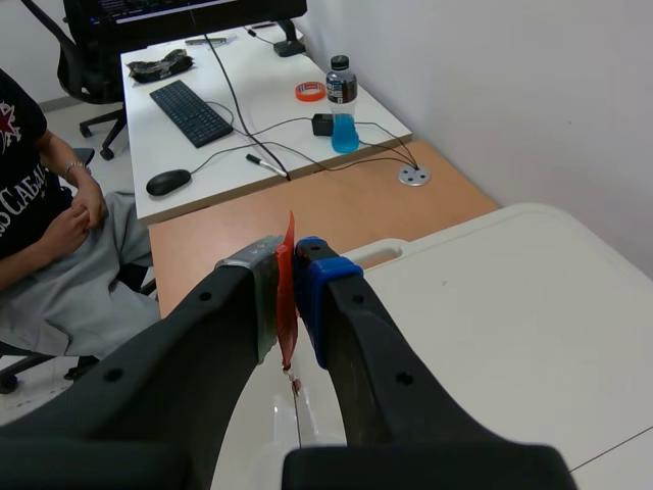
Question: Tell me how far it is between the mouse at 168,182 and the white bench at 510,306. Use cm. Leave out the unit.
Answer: 79.4

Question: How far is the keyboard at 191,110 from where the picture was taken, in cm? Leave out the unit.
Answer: 117.2

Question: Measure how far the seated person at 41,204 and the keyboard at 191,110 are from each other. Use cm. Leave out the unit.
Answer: 46.9

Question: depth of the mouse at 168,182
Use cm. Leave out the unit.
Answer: 93.3

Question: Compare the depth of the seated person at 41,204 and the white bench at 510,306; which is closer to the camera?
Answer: white bench

